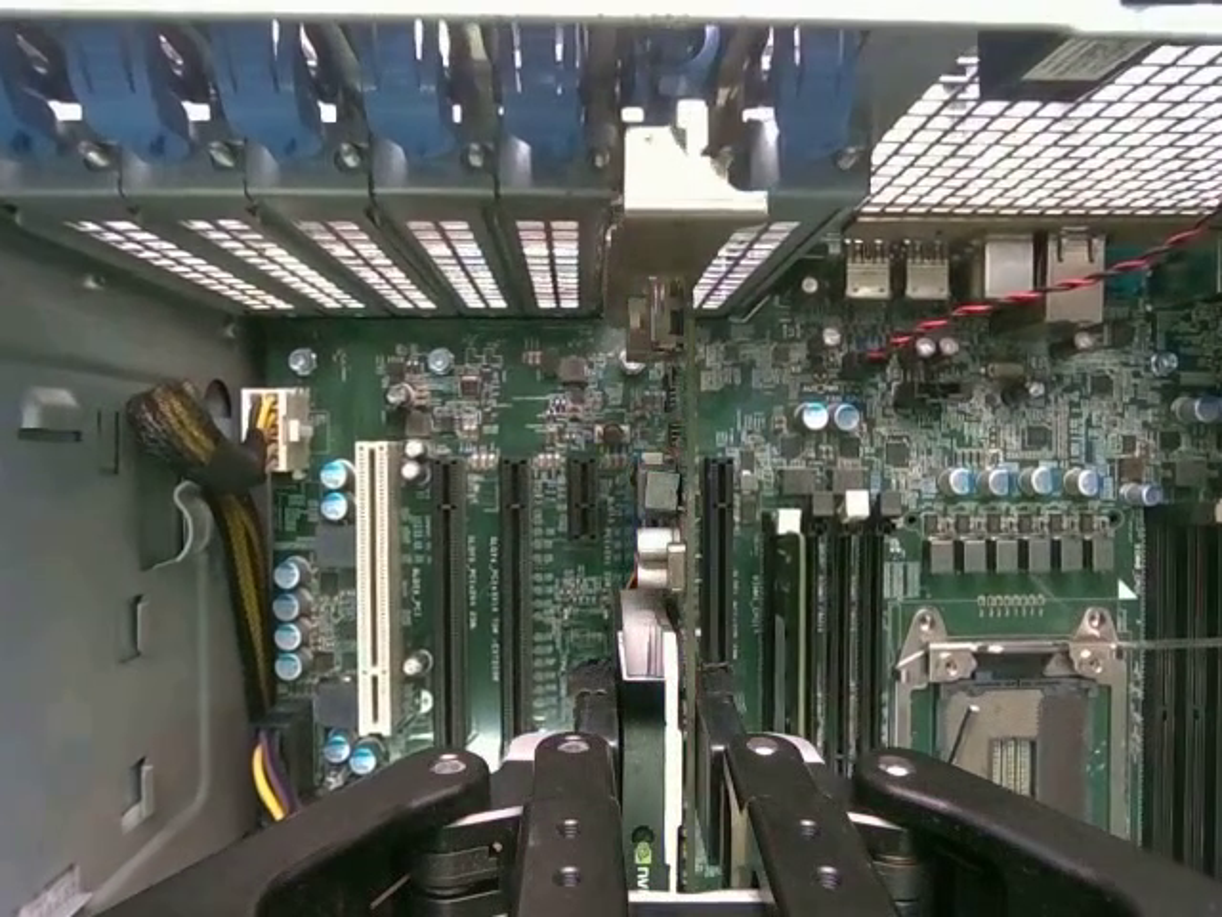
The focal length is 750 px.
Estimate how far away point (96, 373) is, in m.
0.158
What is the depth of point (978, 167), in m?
0.163
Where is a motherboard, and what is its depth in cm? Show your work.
Position in the image: (913, 520)
Edge pixels: (274, 518), (1146, 543)
Size in pixels = sqrt((1146 - 274)**2 + (543 - 518)**2) = 872 px
Physical size ~ 27.6 cm
Distance from the camera = focal length * physical size / size in pixels = 750 * 27.6 / 872 = 23.7 cm
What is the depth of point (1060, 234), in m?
0.205
